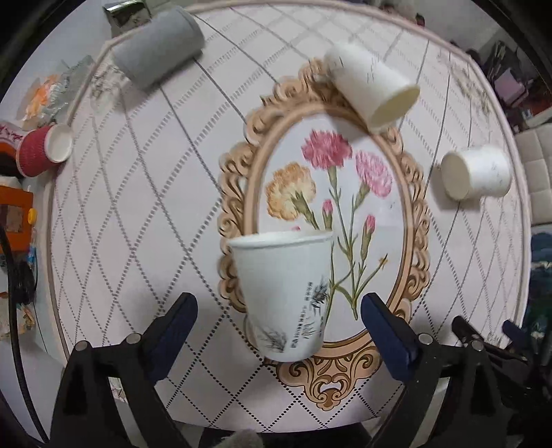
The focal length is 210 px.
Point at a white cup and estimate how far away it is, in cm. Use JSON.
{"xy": [282, 268], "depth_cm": 11.8}
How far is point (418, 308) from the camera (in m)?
0.184
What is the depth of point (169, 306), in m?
0.183
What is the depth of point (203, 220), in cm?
18.8
